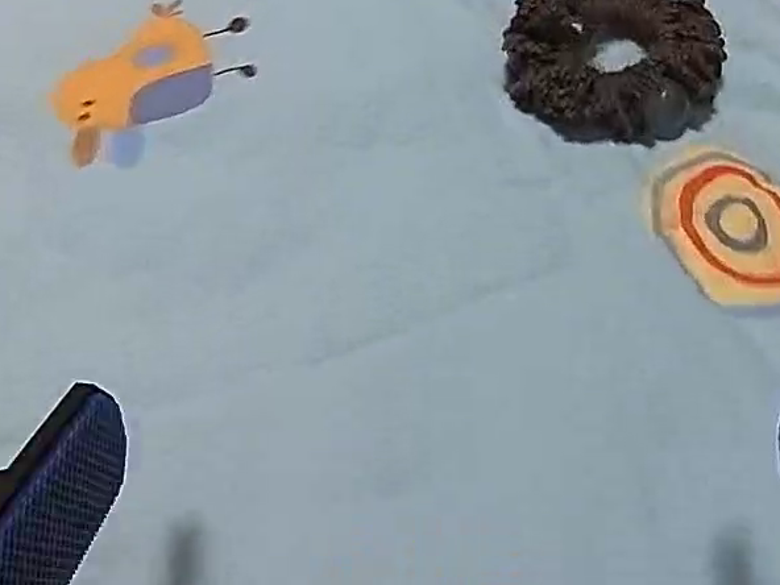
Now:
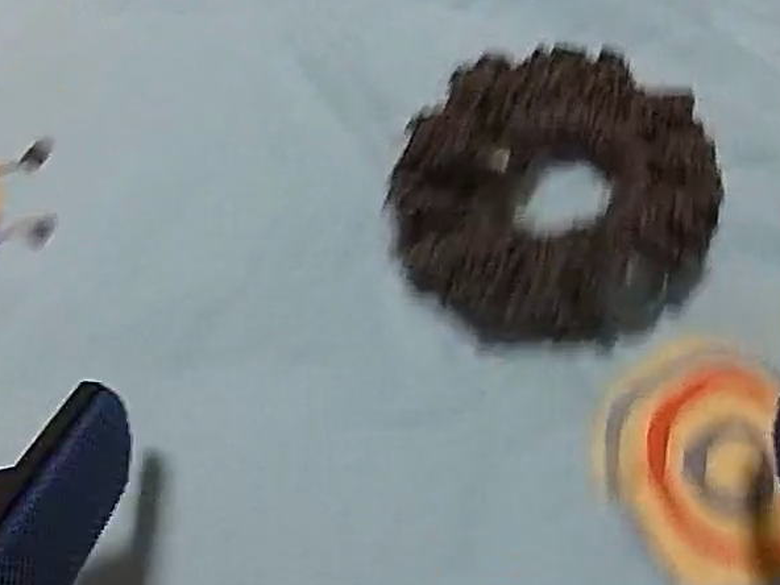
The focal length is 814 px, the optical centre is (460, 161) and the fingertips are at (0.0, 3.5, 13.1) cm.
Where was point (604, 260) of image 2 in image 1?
[646, 85]
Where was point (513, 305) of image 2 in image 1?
[589, 108]
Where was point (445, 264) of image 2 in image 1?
[544, 83]
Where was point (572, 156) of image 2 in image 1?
[623, 28]
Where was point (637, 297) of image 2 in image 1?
[669, 110]
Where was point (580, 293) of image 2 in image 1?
[632, 104]
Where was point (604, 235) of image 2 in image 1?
[646, 70]
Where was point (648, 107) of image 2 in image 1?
[674, 1]
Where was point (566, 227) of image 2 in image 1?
[622, 66]
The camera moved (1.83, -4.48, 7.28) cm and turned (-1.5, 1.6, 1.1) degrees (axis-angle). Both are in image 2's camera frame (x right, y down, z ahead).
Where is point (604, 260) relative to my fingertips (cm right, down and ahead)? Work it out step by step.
Same point in image 1: (646, 85)
Lens distortion: small
With the camera's turn undone = (646, 85) rotated by (1.5, -1.6, -1.1) degrees = (621, 61)
Shift in y = 61 − 260 = -199 px
Pixels from centre = 61 − 161 = -100 px
Depth = (focal length × move down − pixels from centre × move ahead) / shift = (814 × (-4.48) − (-100) × 7.28) / (-199) = (-3646.72 − (-728)) / (-199) = -2918.72 / (-199) = 14.7 cm
Right of the camera = (x − centre x) × depth / focal length = (604 − 460) × 14.7 / 814 = 2.6 cm
Down from the camera = (y − centre y) × depth / focal length = (260 − 161) × 14.7 / 814 = 1.8 cm
From the fingertips = (right, down, depth) − fingertips = (2.6, 1.8, 14.7) − (0.0, 3.5, 13.1) = (2.6, -1.7, 1.6) cm
Would closing now pinch that exact spot? no
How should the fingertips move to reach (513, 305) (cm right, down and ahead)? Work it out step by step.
Same point in image 1: (589, 108)
Lens distortion: small
With the camera's turn undone = (589, 108) rotated by (1.5, -1.6, -1.1) degrees = (565, 85)
Shift in y = 85 − 305 = -220 px
Pixels from centre = 85 − 161 = -76 px
Depth = (focal length × move down − pixels from centre × move ahead) / shift = (814 × (-4.48) − (-76) × 7.28) / (-220) = (-3646.72 − (-553.28)) / (-220) = -3093.44 / (-220) = 14.1 cm
Right of the camera = (x − centre x) × depth / focal length = (513 − 460) × 14.1 / 814 = 0.9 cm
Down from the camera = (y − centre y) × depth / focal length = (305 − 161) × 14.1 / 814 = 2.5 cm
From the fingertips = (right, down, depth) − fingertips = (0.9, 2.5, 14.1) − (0.0, 3.5, 13.1) = (0.9, -1.0, 1.0) cm
Would closing now pinch that exact spot? maybe
